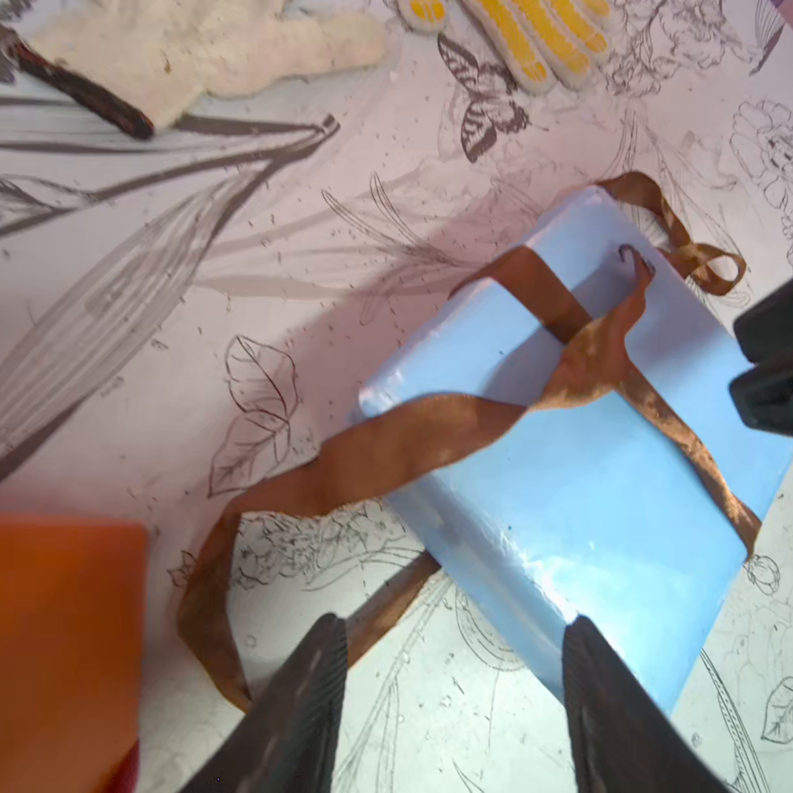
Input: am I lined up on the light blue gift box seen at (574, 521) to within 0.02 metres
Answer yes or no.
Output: no
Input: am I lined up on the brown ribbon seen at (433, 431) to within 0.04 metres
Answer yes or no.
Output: yes
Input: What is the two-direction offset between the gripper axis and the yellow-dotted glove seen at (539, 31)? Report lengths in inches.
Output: Move the gripper 2.2 inches to the right and 6.2 inches up.
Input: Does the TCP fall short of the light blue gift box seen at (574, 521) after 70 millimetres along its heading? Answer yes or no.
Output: no
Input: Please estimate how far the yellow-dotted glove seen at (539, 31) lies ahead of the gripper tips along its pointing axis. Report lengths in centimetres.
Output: Roughly 32.1 centimetres.
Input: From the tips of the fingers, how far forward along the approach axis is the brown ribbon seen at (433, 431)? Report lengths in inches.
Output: 1.8 inches.
